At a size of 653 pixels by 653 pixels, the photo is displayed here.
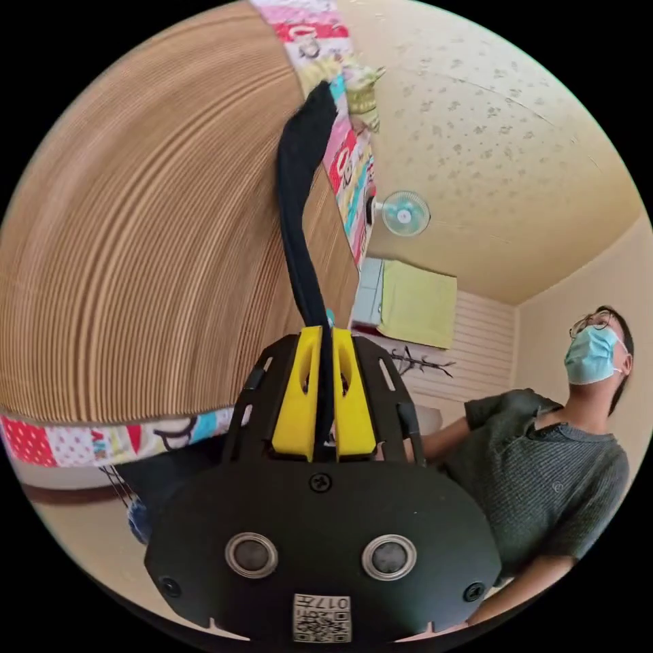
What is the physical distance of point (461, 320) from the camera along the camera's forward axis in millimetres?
2080

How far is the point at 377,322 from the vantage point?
6.497 feet

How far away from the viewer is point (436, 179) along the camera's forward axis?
948mm

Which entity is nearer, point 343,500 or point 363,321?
point 343,500

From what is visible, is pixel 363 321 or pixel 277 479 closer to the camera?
pixel 277 479

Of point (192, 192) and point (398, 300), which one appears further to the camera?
point (398, 300)

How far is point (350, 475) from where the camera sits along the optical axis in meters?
0.048

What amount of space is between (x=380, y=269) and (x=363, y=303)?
45.5 cm

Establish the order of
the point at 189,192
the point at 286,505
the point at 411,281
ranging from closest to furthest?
the point at 286,505 → the point at 189,192 → the point at 411,281

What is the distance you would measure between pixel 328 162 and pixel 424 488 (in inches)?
32.92

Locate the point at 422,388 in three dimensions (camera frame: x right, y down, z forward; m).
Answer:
(1.086, 0.634, 2.048)

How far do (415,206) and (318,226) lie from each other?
954mm

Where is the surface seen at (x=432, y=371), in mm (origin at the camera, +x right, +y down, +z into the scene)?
(1220, 446, 2048)

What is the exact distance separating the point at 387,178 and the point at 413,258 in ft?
3.364

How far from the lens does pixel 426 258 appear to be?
6.031 feet

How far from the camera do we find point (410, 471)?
0.048 meters

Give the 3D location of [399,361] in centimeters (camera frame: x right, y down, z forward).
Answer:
(79.5, 31.3, 207.5)

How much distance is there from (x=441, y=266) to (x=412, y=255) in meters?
0.356

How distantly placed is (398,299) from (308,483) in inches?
84.03

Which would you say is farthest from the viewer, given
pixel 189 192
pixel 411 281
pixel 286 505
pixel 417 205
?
pixel 411 281

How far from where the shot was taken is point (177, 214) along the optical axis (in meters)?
0.177

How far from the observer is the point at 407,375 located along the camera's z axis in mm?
2078

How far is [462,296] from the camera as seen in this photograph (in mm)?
2099
